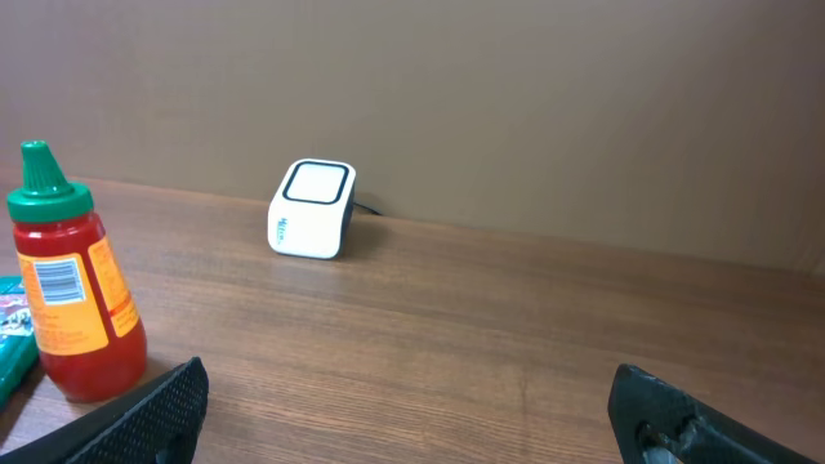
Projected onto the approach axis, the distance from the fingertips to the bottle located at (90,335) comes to 6 in.
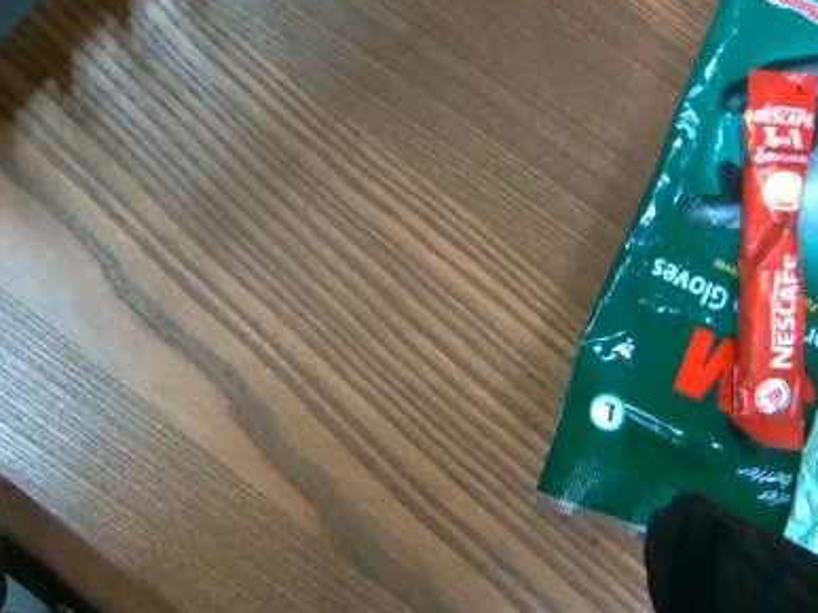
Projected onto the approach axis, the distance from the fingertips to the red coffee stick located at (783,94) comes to 9 in.
